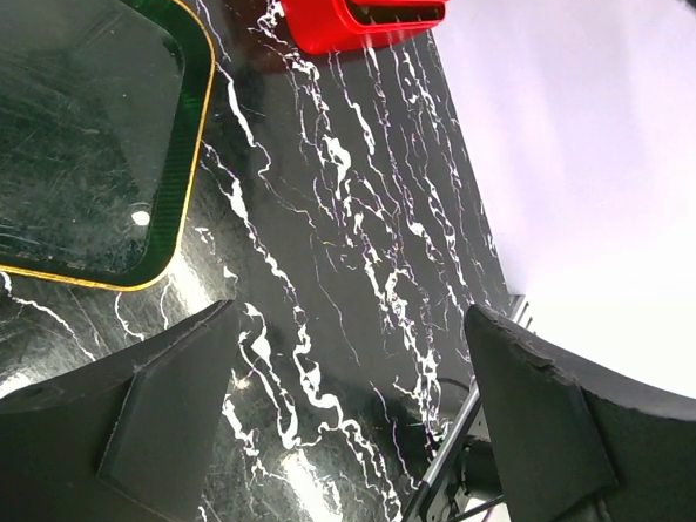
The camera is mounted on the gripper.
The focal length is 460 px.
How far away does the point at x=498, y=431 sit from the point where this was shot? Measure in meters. Approximately 0.119 meters.
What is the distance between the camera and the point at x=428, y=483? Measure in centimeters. It's roughly 50.0 centimeters from the lens.
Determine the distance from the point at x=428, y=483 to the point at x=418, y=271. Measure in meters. The distance is about 0.234 meters.
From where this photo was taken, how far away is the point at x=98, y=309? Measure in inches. Roughly 10.2 inches.
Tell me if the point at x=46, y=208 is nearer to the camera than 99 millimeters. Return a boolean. False
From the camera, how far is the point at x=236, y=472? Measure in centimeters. It's 32.0 centimeters away.
